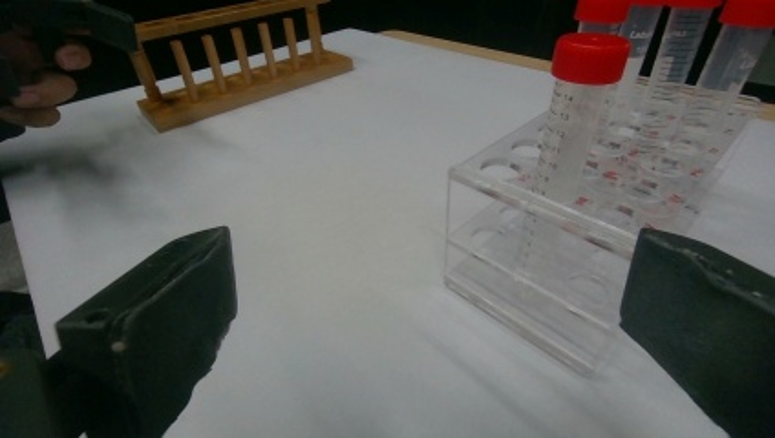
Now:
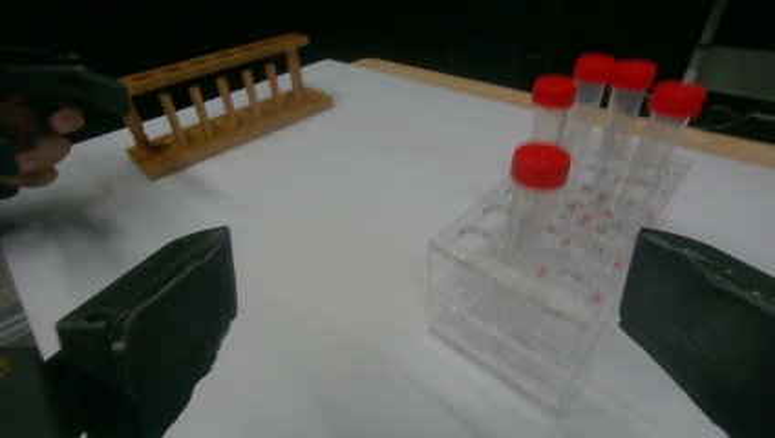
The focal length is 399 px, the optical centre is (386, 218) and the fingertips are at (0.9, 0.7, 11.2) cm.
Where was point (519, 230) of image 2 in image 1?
[557, 144]
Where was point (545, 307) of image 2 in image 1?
[586, 238]
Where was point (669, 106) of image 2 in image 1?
[746, 17]
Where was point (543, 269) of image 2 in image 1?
[584, 199]
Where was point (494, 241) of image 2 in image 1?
[524, 172]
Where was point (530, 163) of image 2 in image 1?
[578, 50]
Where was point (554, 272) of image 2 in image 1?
[597, 204]
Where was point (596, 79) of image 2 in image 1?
[652, 3]
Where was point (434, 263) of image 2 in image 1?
[452, 198]
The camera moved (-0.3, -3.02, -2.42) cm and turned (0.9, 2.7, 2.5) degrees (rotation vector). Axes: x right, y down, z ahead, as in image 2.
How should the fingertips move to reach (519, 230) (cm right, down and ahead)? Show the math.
Match in image 1: (557, 144)
Lens distortion: small
Without the rotation = (557, 144) rotated by (-0.9, -2.7, -2.5) degrees = (532, 145)
Disparity in y = 145 - 230 = -85 px
Pixels from centre = 145 - 218 = -73 px
Depth = (focal length * move down - pixels from centre * move ahead) / disparity = (399 * (-3.02) - (-73) * (-2.42)) / (-85) = (-1204.98 - 176.66) / (-85) = -1381.64 / (-85) = 16.3 cm
Right of the camera = (x - centre x) * depth / focal length = (519 - 386) * 16.3 / 399 = 5.4 cm
Down from the camera = (y - centre y) * depth / focal length = (230 - 218) * 16.3 / 399 = 0.5 cm
From the fingertips = (right, down, depth) - fingertips = (5.4, 0.5, 16.3) - (0.9, 0.7, 11.2) = (4.5, -0.2, 5.1) cm
If I closed now, would that point be between the fingertips? no
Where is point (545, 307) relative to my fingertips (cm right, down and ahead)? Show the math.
Match in image 1: (586, 238)
Lens distortion: small
Without the rotation = (586, 238) rotated by (-0.9, -2.7, -2.5) degrees = (564, 236)
Disparity in y = 236 - 307 = -71 px
Pixels from centre = 236 - 218 = 18 px
Depth = (focal length * move down - pixels from centre * move ahead) / disparity = (399 * (-3.02) - 18 * (-2.42)) / (-71) = (-1204.98 - (-43.56)) / (-71) = -1161.42 / (-71) = 16.4 cm
Right of the camera = (x - centre x) * depth / focal length = (545 - 386) * 16.4 / 399 = 6.5 cm
Down from the camera = (y - centre y) * depth / focal length = (307 - 218) * 16.4 / 399 = 3.7 cm
From the fingertips = (right, down, depth) - fingertips = (6.5, 3.7, 16.4) - (0.9, 0.7, 11.2) = (5.6, 3.0, 5.2) cm
If I closed now, would that point be between the fingertips? no
